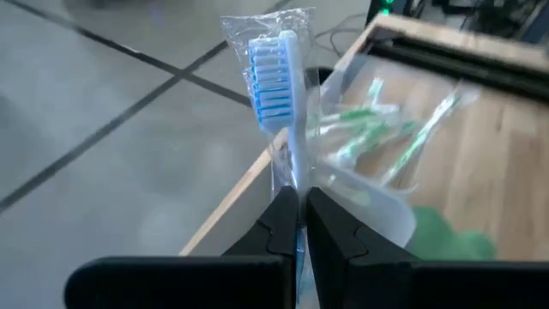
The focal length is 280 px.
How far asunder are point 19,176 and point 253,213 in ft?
5.683

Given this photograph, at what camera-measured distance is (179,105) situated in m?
1.772

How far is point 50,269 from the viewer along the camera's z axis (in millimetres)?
1108

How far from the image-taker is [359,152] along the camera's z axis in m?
0.290

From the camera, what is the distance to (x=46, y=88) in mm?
1899

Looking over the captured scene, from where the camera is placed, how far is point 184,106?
175.9 cm

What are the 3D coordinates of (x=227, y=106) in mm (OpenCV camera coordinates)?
(-306, -321, 1754)

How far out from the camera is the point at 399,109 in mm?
366

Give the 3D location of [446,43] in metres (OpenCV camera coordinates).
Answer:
(0.337, -0.225, 0.544)

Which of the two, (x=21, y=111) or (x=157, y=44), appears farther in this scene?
(x=157, y=44)

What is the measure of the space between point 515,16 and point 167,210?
2.697 metres

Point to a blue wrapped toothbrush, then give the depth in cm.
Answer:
(279, 94), 9.1 cm

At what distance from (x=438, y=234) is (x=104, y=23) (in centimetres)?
312.9

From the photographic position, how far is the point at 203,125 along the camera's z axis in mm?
1645

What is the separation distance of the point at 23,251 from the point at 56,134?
730 mm

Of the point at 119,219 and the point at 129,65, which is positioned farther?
the point at 129,65

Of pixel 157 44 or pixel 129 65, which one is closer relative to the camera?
pixel 129 65

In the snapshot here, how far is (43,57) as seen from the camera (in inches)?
85.06
